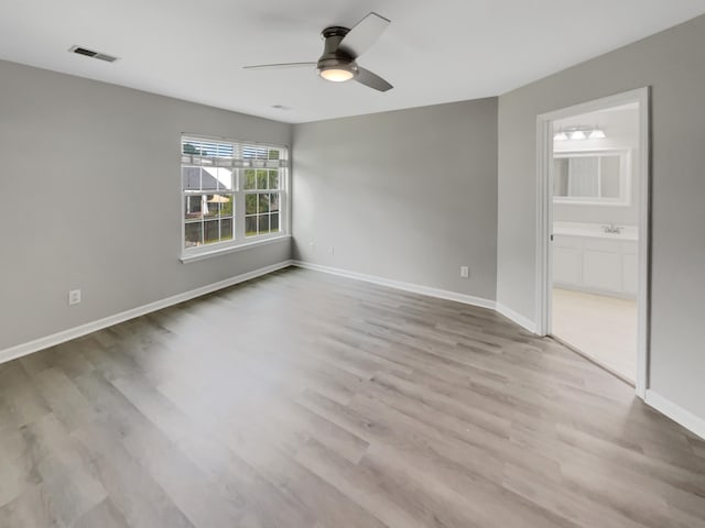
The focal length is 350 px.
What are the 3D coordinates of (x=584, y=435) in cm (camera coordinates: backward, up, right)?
(-205, -100, 135)

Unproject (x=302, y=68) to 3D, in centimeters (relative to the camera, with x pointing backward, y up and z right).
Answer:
(-299, 166, -43)

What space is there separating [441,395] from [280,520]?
1.34 metres

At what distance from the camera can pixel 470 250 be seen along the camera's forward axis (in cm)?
433

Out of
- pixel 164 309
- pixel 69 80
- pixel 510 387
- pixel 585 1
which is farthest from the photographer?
pixel 164 309

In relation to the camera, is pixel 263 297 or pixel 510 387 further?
pixel 263 297

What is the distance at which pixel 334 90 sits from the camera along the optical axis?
3703mm

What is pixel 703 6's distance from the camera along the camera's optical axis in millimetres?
1879

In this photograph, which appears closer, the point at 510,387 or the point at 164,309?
the point at 510,387

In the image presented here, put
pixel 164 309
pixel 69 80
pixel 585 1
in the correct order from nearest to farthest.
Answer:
pixel 585 1 < pixel 69 80 < pixel 164 309

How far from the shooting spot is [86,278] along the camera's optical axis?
3477mm

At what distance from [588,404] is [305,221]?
4.66 metres

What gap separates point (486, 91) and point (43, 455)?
4556mm

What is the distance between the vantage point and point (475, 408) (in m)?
2.31

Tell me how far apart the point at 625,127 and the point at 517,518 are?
206 inches

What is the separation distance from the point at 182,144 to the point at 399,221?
293 cm

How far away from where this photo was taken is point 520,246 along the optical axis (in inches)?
145

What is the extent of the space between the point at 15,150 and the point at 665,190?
480 centimetres

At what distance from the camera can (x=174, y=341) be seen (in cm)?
331

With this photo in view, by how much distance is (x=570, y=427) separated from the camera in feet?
6.97

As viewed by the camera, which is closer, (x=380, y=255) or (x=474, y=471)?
(x=474, y=471)

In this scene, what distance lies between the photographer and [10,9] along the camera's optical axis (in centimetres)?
204

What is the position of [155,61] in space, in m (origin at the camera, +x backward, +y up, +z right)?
(-2.85, 1.64, -1.59)
